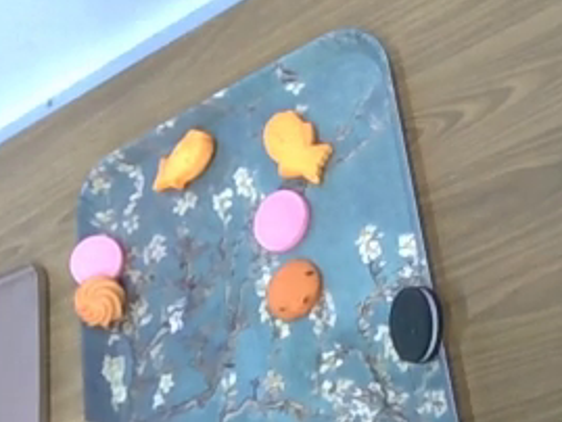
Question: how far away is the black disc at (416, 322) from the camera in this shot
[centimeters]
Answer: It's roughly 46.7 cm from the lens.

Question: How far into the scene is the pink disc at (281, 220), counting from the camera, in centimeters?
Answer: It's roughly 57.7 cm from the lens.

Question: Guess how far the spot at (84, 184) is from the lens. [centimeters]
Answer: 72.6 cm, roughly.

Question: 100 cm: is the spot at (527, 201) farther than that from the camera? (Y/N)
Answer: N

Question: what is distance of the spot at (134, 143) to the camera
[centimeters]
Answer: Depth: 70.6 cm.

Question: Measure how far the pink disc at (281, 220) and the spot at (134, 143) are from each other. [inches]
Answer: They're about 7.3 in apart.

